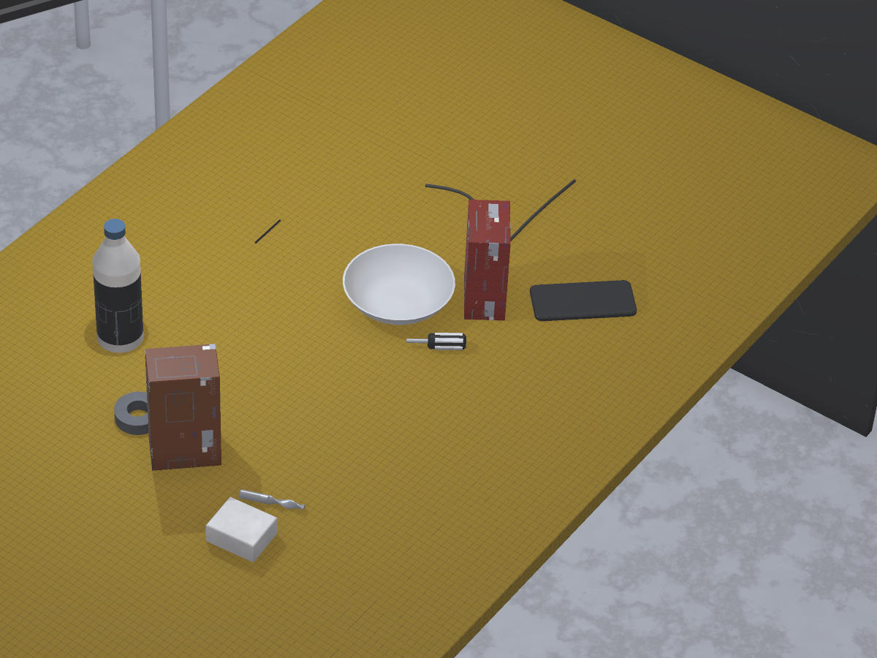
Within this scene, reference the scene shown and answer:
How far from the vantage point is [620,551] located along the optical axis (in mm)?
4801

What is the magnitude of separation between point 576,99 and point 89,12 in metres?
1.470

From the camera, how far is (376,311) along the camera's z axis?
14.083 ft

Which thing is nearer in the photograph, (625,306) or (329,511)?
(329,511)

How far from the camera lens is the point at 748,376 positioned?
16.765ft

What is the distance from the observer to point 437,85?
4689 mm

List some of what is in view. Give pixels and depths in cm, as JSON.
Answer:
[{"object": "block", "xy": [241, 529], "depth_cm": 392.9}]

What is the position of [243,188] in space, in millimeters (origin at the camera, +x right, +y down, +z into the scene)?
(-303, -217, 4487)

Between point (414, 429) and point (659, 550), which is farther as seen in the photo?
point (659, 550)

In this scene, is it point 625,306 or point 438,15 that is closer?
point 625,306

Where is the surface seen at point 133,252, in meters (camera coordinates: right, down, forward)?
(-0.434, -0.109, 4.122)

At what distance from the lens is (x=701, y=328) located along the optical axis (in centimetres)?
430.0

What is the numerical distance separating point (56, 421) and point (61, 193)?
53.16 inches

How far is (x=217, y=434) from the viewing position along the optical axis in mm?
4016

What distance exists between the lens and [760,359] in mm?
5066

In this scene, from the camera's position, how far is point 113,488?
402.2 cm

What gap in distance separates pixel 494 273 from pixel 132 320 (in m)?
0.529

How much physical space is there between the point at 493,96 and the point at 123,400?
2.978ft
